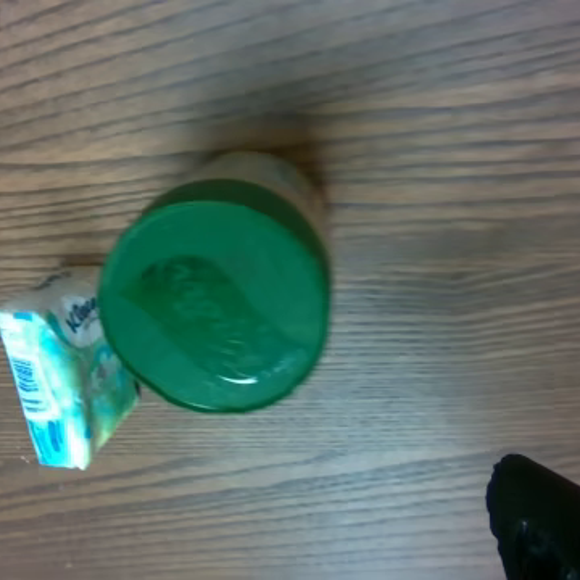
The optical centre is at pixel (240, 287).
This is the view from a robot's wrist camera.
**Provide the 3D position vector of the green-lidded jar in the camera's frame, axes x right, y down, z forward, in centimetres.**
-0.7, 0.1, 14.2

